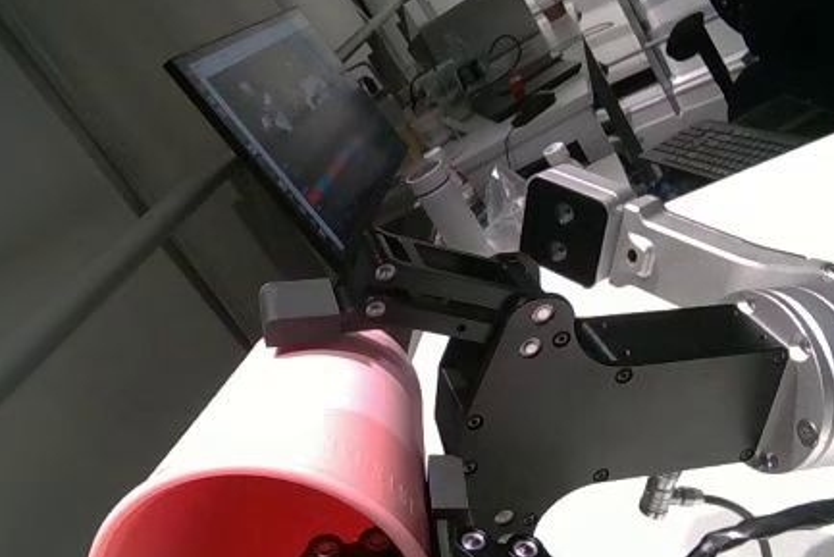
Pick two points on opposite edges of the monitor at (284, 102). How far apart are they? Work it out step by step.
Actual span ≈ 35.5 cm
Opposite edges: (230, 37), (375, 210)
Span in the image = √((375 - 230)² + (210 - 37)²) = 226 px
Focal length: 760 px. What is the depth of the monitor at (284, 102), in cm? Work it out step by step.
Depth = focal length · actual span / span in the image = 760 · 35.5 / 226 = 119.4 cm
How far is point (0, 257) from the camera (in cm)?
106.4
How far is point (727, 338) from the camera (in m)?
0.212
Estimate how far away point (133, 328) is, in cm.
122.3
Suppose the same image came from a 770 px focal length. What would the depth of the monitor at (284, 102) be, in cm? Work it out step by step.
Depth = focal length · actual span / span in the image = 770 · 35.5 / 226 = 121.0 cm
